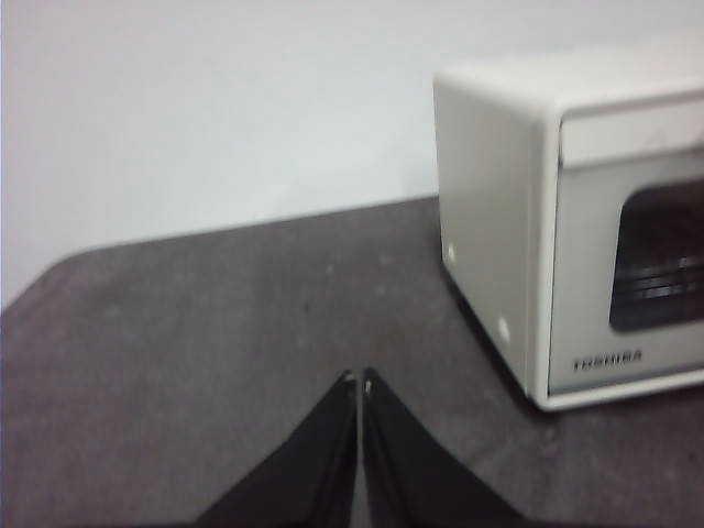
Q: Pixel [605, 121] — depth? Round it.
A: 0.22 meters.
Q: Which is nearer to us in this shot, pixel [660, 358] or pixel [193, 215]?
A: Pixel [660, 358].
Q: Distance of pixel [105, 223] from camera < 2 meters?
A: Yes.
